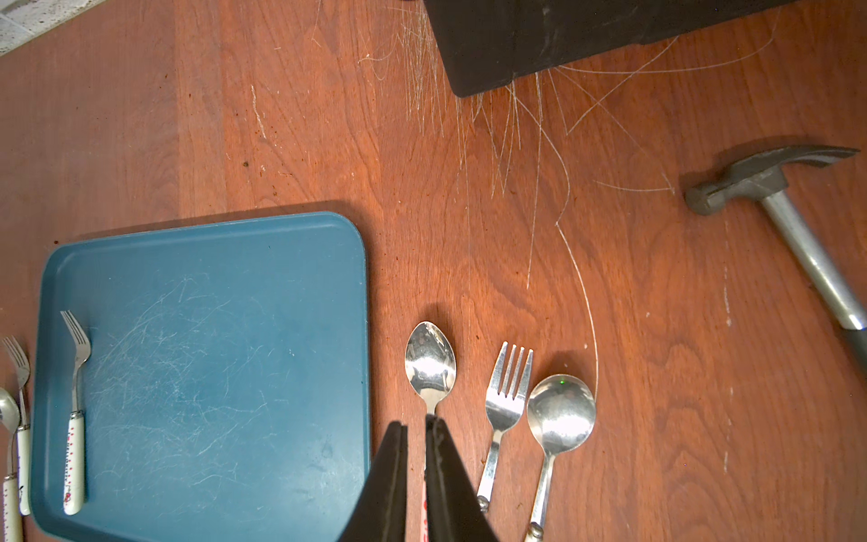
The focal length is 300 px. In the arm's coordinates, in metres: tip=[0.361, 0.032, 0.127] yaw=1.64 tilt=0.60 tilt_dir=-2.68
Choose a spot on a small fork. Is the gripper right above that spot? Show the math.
Small fork: pixel (505, 403)
Spot straight below the gripper: (466, 364)
Gap right in the picture ≈ 0.025 m
Gap up in the picture ≈ -0.021 m
Picture right, in the arm's axes = (cos(yaw), sin(yaw)) = (cos(1.64), sin(1.64)) = (-0.069, 0.998)
Picture up, in the arm's axes = (-sin(yaw), cos(yaw)) = (-0.998, -0.069)
Move = gap right × picture right + gap up × picture up = 0.025 × (-0.069, 0.998) + (-0.021) × (-0.998, -0.069) = (0.019, 0.026) m
Goal = tip + move = (0.361, 0.032) + (0.019, 0.026) = (0.380, 0.058) m
Length of the move = √(0.019² + 0.026²) = 0.032 m
Lined up (within 0.02 m)? 0.032 ≥ 0.02, so no
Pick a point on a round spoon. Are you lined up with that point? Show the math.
Round spoon: pixel (561, 413)
Spot straight below the gripper: (466, 364)
Gap right in the picture ≈ 0.055 m
Gap up in the picture ≈ -0.019 m
Picture right, in the arm's axes = (cos(yaw), sin(yaw)) = (cos(1.64), sin(1.64)) = (-0.069, 0.998)
Picture up, in the arm's axes = (-sin(yaw), cos(yaw)) = (-0.998, -0.069)
Move = gap right × picture right + gap up × picture up = 0.055 × (-0.069, 0.998) + (-0.019) × (-0.998, -0.069) = (0.015, 0.056) m
Goal = tip + move = (0.361, 0.032) + (0.015, 0.056) = (0.376, 0.088) m
Length of the move = √(0.015² + 0.056²) = 0.058 m
Lined up (within 0.02 m)? 0.058 ≥ 0.02, so no
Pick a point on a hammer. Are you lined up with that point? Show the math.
Hammer: pixel (769, 188)
Spot straight below the gripper: (466, 364)
Gap right in the picture ≈ 0.155 m
Gap up in the picture ≈ 0.095 m
Picture right, in the arm's axes = (cos(yaw), sin(yaw)) = (cos(1.64), sin(1.64)) = (-0.069, 0.998)
Picture up, in the arm's axes = (-sin(yaw), cos(yaw)) = (-0.998, -0.069)
Move = gap right × picture right + gap up × picture up = 0.155 × (-0.069, 0.998) + 0.095 × (-0.998, -0.069) = (-0.106, 0.148) m
Goal = tip + move = (0.361, 0.032) + (-0.106, 0.148) = (0.255, 0.180) m
Length of the move = √((-0.106)² + 0.148²) = 0.182 m
Lined up (within 0.02 m)? 0.182 ≥ 0.02, so no
